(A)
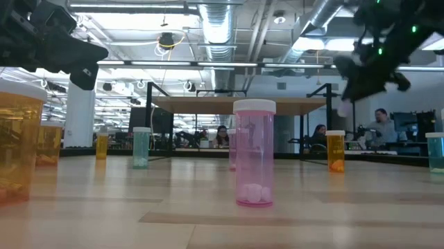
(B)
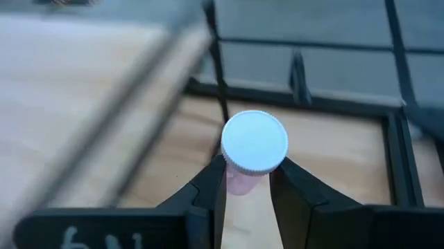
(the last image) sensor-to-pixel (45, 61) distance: 243 mm
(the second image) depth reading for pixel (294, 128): 322 mm
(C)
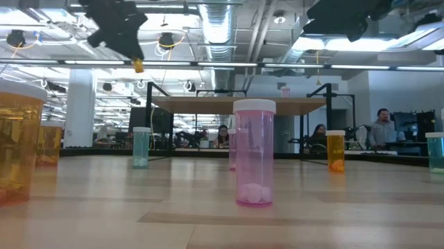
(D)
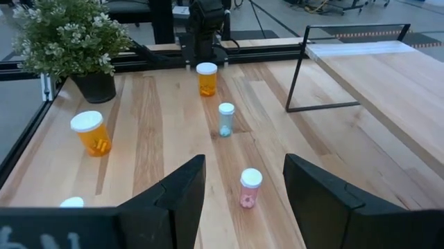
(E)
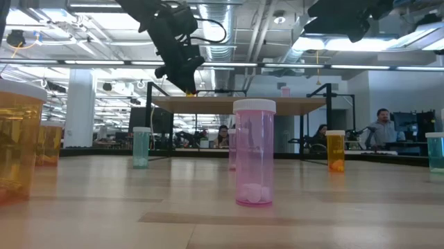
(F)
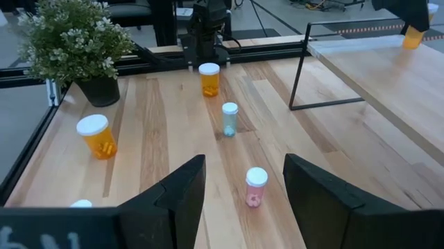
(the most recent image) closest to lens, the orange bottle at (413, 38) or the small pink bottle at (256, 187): the small pink bottle
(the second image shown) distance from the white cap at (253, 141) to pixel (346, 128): 275 mm
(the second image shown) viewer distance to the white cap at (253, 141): 85 mm
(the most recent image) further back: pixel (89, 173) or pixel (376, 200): pixel (89, 173)
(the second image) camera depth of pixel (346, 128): 311 mm
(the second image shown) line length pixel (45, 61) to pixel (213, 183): 272 mm
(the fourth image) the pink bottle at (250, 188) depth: 277 mm
